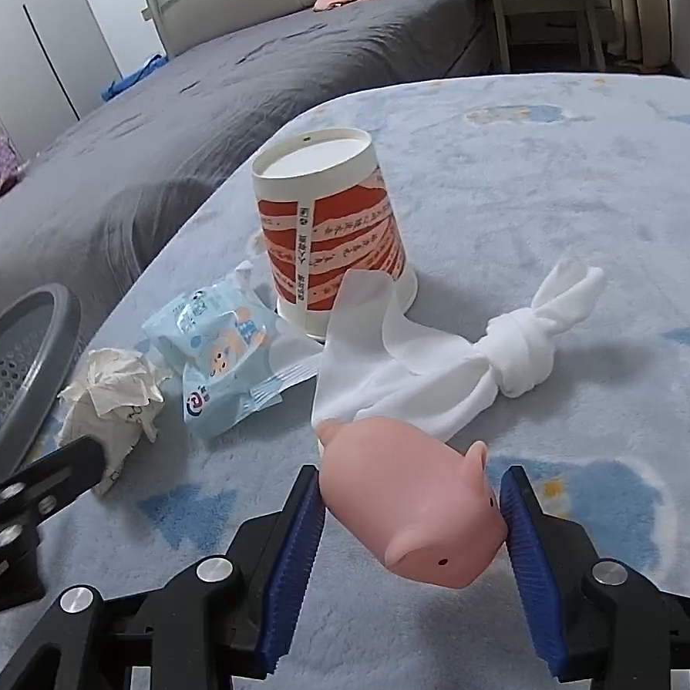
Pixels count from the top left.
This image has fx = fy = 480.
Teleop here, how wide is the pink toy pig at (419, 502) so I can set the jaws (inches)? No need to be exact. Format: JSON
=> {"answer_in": 2}
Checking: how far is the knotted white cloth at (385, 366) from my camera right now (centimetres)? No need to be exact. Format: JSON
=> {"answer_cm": 19}
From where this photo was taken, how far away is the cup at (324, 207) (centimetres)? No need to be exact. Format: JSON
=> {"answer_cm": 17}
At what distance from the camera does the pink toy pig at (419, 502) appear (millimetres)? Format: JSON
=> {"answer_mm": 102}
